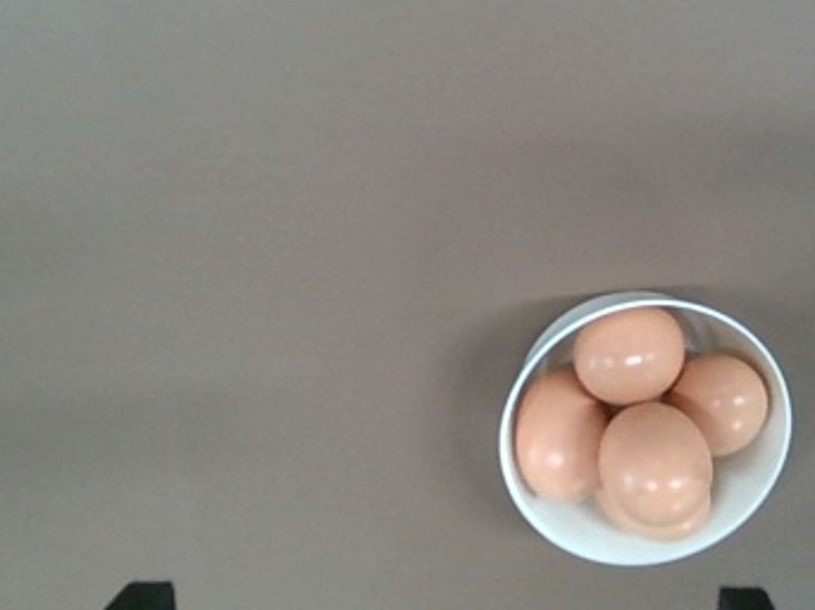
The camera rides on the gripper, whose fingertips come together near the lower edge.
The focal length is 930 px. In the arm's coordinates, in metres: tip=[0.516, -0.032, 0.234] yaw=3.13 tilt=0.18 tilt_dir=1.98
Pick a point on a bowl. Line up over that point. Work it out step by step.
Bowl: at (570, 518)
Where the gripper would land: (441, 260)
Offset right in the image ≈ 0.049 m
Offset up in the image ≈ -0.100 m
Image right, in the arm's axes = (cos(yaw), sin(yaw)) = (cos(3.13), sin(3.13)) = (-1.000, 0.012)
Image up, in the arm's axes = (-sin(yaw), cos(yaw)) = (-0.012, -1.000)
Move = offset right × image right + offset up × image up = 0.049 × (-1.000, 0.012) + (-0.100) × (-0.012, -1.000) = (-0.048, 0.101) m
Target = tip + move = (0.516, -0.032) + (-0.048, 0.101) = (0.468, 0.069) m
Distance to move = √((-0.048)² + 0.101²) = 0.112 m
Lined up before moving (within 0.02 m)? 0.112 ≥ 0.02, so no
